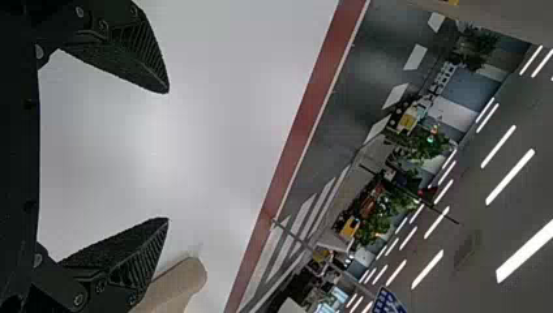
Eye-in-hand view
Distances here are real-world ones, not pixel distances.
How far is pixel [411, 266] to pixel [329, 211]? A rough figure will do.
approx. 97in
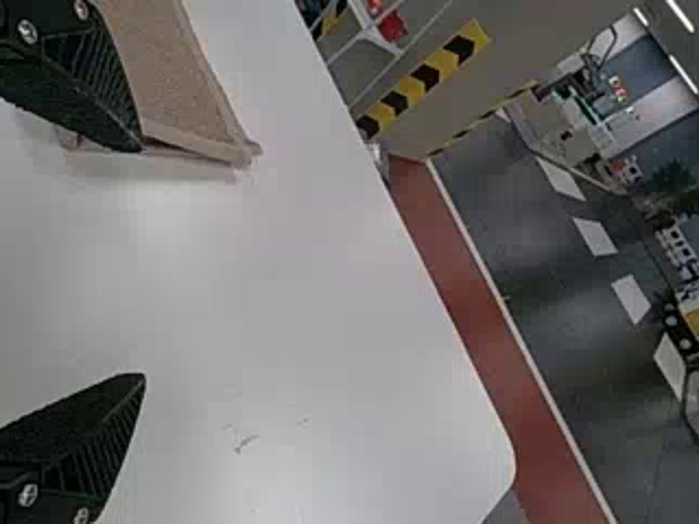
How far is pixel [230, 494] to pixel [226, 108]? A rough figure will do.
approx. 12in
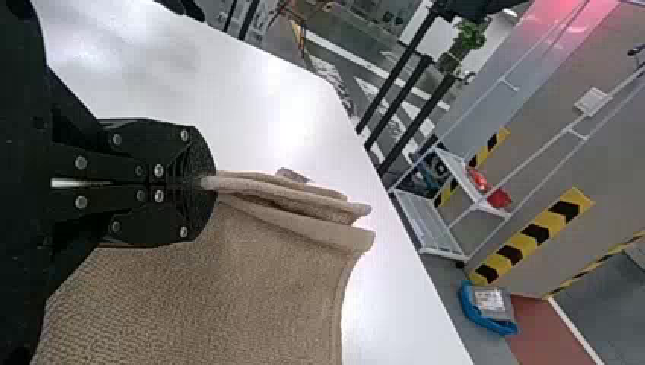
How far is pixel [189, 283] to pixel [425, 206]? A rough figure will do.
approx. 90in
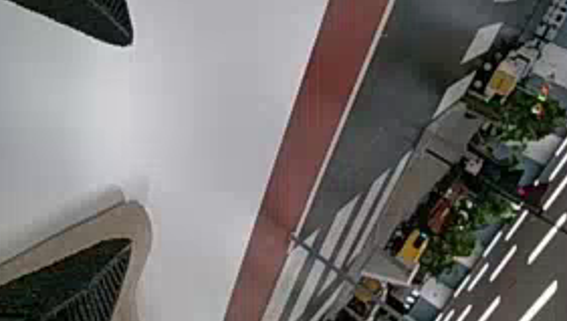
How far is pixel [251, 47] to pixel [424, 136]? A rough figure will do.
approx. 248in
